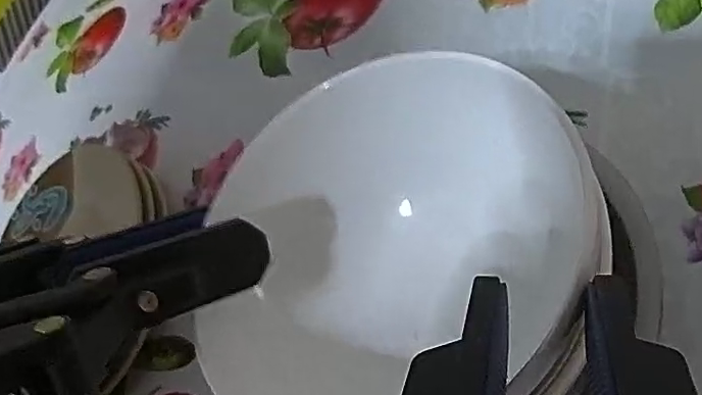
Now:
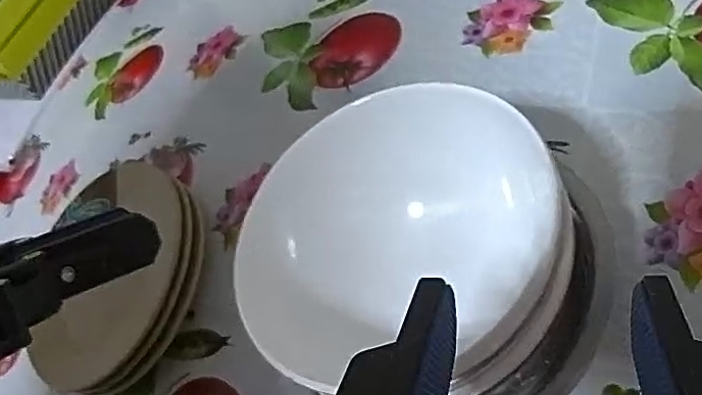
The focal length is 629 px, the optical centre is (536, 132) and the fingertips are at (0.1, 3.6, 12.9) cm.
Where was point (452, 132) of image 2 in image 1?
[460, 108]
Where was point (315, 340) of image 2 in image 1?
[281, 353]
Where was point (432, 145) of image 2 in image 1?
[437, 123]
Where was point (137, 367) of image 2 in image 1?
[107, 380]
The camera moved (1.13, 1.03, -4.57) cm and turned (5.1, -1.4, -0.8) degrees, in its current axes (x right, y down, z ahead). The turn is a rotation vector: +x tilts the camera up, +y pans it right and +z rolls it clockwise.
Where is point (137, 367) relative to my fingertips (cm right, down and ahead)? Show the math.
Match in image 1: (107, 380)
Lens distortion: too large to triangulate
Depth ≈ 26.1 cm
Right of the camera ≈ -20.7 cm
Down from the camera ≈ 12.2 cm
From the fingertips = (right, down, depth) - fingertips = (-20.7, 12.2, 26.1) - (0.1, 3.6, 12.9) = (-20.8, 8.6, 13.2) cm
If I closed now, would that point be between the fingertips? no
